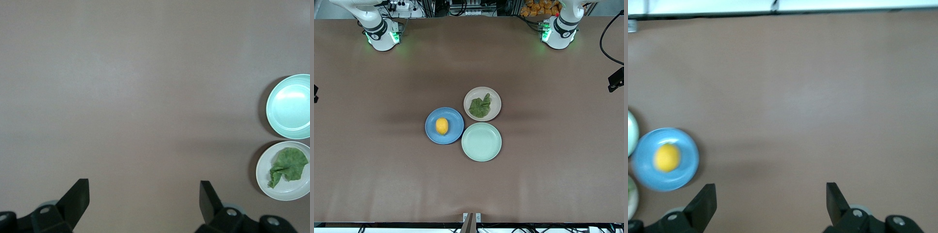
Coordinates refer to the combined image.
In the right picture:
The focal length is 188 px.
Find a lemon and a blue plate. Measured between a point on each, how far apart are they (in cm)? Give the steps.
Lemon: pixel (667, 157), depth: about 54.9 cm
Blue plate: pixel (687, 145), depth: about 60.7 cm
Difference in the image plane: about 4.0 cm
Depth difference = 60.7 - 54.9 = 5.8 cm
Distance = sqrt(difference in the image plane^2 + depth difference^2) = sqrt(4.0^2 + 5.8^2) = 7.0 cm
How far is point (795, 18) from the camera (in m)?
0.619
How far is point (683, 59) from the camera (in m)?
0.622
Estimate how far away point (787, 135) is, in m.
0.616
